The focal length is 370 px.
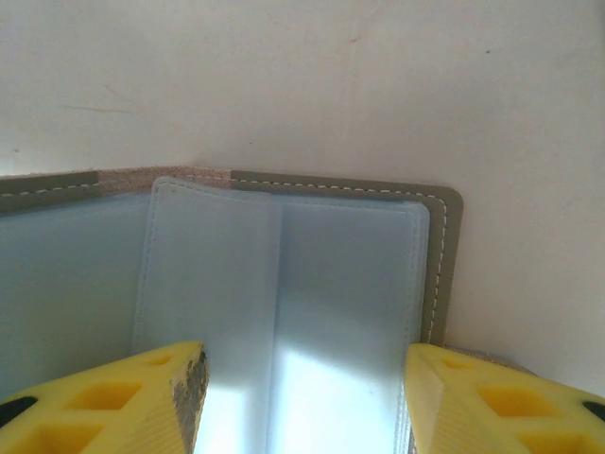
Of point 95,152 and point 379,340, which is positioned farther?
point 95,152

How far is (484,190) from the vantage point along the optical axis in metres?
0.084

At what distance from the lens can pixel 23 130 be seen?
0.122 metres

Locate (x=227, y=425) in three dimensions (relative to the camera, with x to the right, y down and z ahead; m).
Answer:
(-0.020, 0.054, 0.100)

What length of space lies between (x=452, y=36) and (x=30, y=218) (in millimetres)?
94

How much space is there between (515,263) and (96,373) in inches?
3.68

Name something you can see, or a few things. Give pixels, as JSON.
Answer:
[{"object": "clear inner pockets", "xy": [284, 274]}]

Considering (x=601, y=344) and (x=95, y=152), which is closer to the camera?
(x=601, y=344)

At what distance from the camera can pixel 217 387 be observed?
0.321ft

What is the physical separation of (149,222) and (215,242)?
0.017m

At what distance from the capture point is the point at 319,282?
0.091 metres

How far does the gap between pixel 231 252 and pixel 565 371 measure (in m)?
0.085

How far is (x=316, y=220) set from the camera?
9.0 centimetres

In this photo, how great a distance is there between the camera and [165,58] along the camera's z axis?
0.100 m

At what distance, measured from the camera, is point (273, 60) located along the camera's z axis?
0.092 m

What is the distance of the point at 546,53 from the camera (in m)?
0.075

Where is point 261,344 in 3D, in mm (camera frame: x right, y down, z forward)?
(-10, 30, 95)
